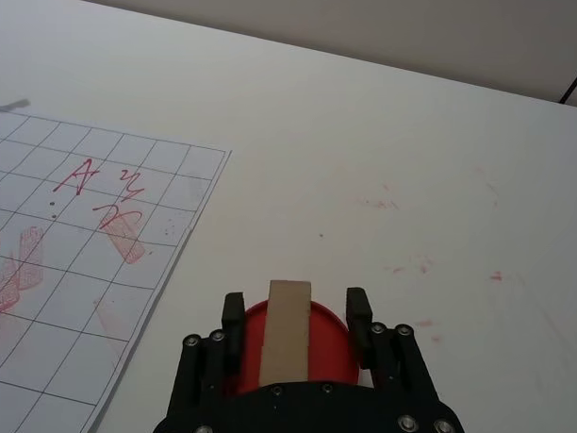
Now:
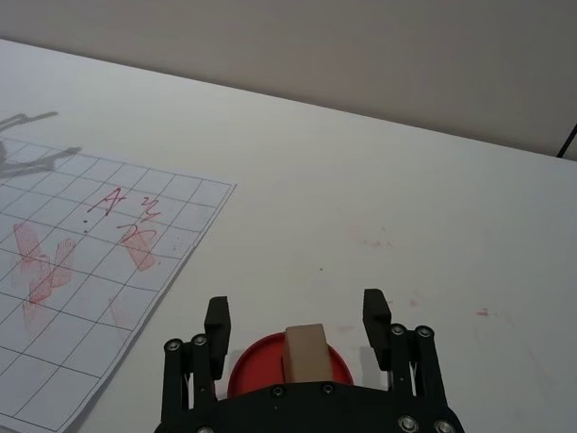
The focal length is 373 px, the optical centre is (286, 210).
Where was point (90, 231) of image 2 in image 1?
[59, 216]
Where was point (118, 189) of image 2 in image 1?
[88, 160]
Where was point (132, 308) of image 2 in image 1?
[124, 310]
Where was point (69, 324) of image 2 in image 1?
[47, 336]
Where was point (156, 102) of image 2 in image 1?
[123, 49]
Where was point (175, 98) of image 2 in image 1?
[146, 44]
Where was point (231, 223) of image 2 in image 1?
[230, 198]
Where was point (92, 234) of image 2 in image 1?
[63, 219]
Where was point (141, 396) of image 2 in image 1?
[148, 420]
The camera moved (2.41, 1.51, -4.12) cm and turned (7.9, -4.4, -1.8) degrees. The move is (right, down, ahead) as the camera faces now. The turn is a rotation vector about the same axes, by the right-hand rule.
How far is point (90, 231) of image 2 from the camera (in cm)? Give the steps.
In image 1: (59, 216)
Lens distortion: small
Corrected for the turn = (59, 216) rotated by (-7.9, 4.4, 1.8) degrees = (94, 260)
Disparity in y = 260 - 231 = 29 px
Pixels from centre = 260 - 210 = 50 px
Depth = (focal length * move down - pixels from centre * move ahead) / disparity = (373 * 1.51 - 50 * (-4.12)) / 29 = (563.23 - (-206)) / 29 = 769.23 / 29 = 26.5 cm
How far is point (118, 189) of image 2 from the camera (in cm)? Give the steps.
In image 1: (88, 160)
Lens distortion: small
Corrected for the turn = (88, 160) rotated by (-7.9, 4.4, 1.8) degrees = (126, 207)
Disparity in y = 207 - 189 = 18 px
Pixels from centre = 207 - 210 = -3 px
Depth = (focal length * move down - pixels from centre * move ahead) / disparity = (373 * 1.51 - (-3) * (-4.12)) / 18 = (563.23 - 12.36) / 18 = 550.87 / 18 = 30.6 cm
